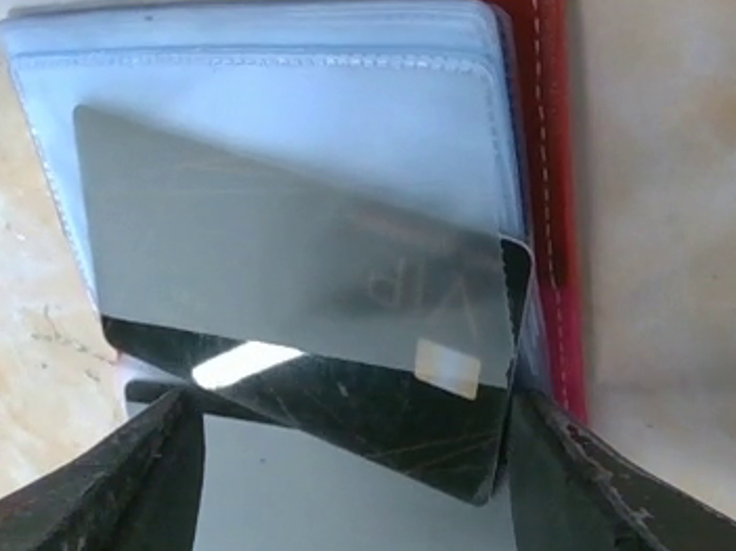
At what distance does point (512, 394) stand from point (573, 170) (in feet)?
0.123

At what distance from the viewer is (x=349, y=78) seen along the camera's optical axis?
0.132 meters

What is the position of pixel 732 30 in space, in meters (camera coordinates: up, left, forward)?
(0.031, -0.046, 0.112)

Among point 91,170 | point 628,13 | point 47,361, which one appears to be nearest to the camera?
point 628,13

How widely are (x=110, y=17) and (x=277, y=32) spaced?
0.106ft

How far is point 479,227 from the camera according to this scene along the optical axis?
5.24 inches

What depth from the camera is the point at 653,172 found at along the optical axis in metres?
0.126

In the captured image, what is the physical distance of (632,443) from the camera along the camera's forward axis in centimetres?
15.1

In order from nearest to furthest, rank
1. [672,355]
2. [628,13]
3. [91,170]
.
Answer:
[628,13] < [672,355] < [91,170]

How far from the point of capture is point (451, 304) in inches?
5.56

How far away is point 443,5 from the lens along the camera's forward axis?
0.394 feet

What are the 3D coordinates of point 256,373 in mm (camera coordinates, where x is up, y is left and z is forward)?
(-18, 20, 166)

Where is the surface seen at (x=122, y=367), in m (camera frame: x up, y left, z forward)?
(-0.020, 0.052, 0.195)

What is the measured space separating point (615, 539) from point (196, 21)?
3.83 inches

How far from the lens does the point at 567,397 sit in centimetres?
15.1

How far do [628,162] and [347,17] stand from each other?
0.044 metres

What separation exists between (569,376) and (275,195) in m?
0.056

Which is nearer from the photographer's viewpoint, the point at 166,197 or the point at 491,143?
the point at 491,143

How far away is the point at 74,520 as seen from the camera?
0.090m

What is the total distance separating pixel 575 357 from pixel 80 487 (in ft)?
0.264

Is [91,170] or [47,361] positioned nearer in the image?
[91,170]

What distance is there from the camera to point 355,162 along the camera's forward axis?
0.138 m

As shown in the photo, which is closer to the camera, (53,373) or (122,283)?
(122,283)
